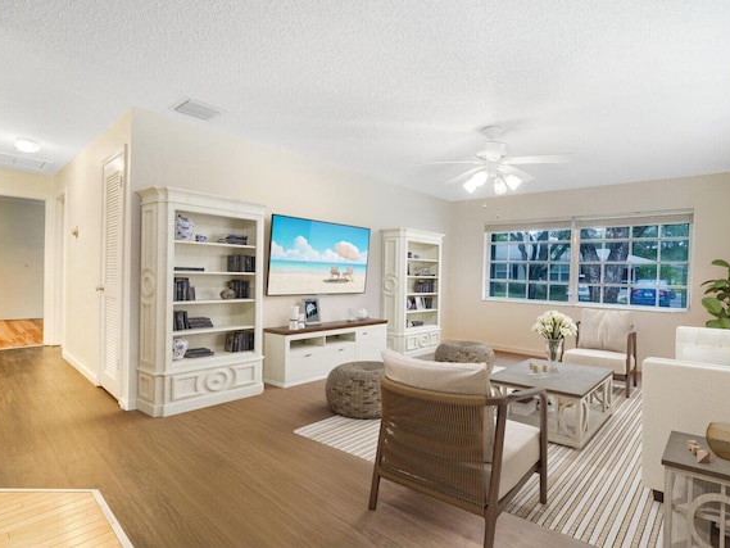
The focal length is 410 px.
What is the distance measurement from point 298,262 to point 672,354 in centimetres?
527

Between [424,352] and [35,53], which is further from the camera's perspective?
[424,352]

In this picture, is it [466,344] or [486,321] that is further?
[486,321]

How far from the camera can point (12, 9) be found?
2401 mm

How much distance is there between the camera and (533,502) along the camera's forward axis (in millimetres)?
2304

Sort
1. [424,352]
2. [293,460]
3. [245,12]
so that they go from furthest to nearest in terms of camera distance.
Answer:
[424,352]
[293,460]
[245,12]

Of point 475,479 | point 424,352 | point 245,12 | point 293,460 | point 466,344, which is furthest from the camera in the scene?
point 424,352

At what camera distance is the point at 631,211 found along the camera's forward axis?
595 cm

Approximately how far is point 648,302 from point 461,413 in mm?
5577

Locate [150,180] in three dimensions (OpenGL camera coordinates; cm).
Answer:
(-199, 87, -387)

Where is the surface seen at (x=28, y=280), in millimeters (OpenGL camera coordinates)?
(-7516, -144, -9348)

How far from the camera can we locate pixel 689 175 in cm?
549

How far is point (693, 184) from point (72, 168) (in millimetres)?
8389

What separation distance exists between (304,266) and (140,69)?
106 inches

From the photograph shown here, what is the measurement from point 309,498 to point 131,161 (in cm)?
324

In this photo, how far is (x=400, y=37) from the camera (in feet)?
8.23

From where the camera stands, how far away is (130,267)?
377 centimetres

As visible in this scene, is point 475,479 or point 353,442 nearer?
point 475,479

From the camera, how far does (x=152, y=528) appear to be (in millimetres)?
2066

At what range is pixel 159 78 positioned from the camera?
3175mm

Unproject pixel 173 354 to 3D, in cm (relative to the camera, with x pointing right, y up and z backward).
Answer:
(-174, -74, -377)

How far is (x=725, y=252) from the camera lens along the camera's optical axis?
5.28 m

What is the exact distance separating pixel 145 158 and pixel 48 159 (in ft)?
9.35
